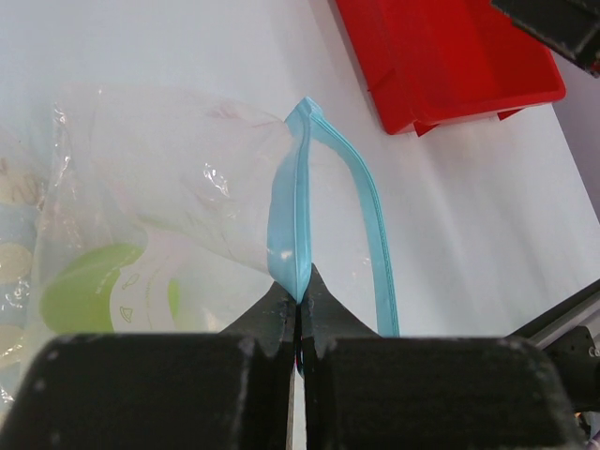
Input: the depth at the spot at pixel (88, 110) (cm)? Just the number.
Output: 32
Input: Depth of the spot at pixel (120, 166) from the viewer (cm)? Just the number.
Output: 31
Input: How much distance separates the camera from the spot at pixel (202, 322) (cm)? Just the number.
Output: 32
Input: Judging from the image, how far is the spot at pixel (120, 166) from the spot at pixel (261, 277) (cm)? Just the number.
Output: 15
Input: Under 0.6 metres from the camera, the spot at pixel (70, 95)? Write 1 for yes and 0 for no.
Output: 1
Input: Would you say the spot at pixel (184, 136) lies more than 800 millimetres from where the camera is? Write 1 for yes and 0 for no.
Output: 0
